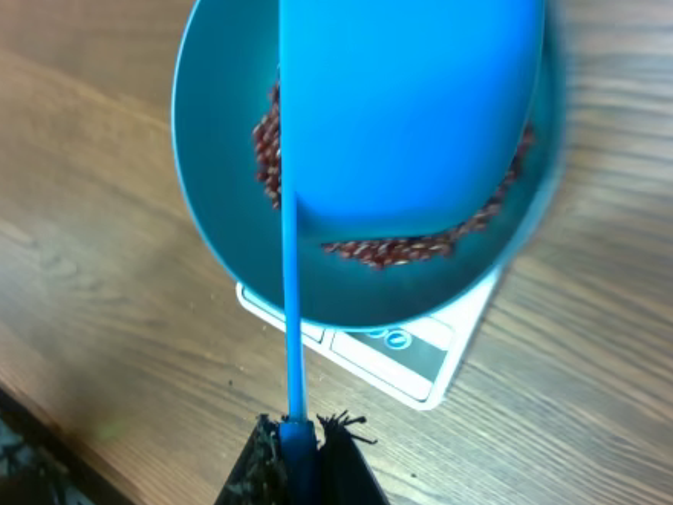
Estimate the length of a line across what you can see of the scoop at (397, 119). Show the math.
Real size ~ 7.5 cm
Edge pixels: (283, 119), (525, 119)
Size in the image = 525 - 283 = 242 px
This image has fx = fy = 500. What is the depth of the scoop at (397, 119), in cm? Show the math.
Distance from the camera = focal length * real size / size in the image = 500 * 7.5 / 242 = 15.5 cm
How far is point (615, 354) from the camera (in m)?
0.247
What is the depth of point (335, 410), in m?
0.340
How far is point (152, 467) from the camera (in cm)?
45.7
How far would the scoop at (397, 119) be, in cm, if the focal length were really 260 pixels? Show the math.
Distance from the camera = focal length * real size / size in the image = 260 * 7.5 / 242 = 8.1 cm
